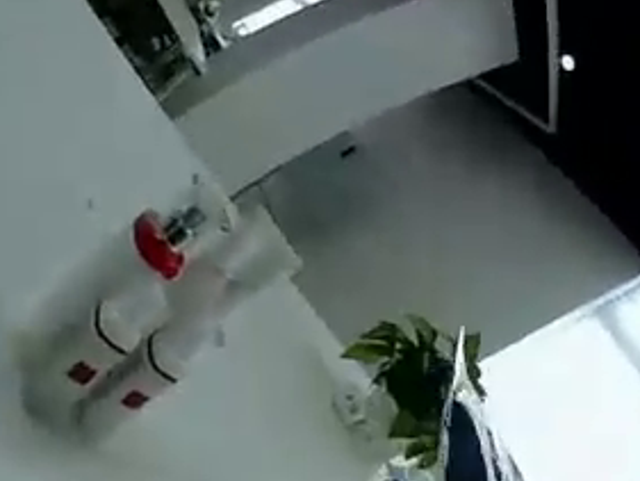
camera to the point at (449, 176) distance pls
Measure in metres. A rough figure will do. ~3.2 metres
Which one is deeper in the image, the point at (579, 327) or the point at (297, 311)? the point at (579, 327)
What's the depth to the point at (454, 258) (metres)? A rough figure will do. ~2.8 metres
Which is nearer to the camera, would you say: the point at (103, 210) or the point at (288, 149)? the point at (103, 210)
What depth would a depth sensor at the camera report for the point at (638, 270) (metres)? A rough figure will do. ~2.2 metres
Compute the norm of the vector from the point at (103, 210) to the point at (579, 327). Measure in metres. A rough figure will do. ~2.3 metres
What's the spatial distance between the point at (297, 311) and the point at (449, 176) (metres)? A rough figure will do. ~2.6 metres
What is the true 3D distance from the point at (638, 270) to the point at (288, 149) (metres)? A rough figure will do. ~2.1 metres
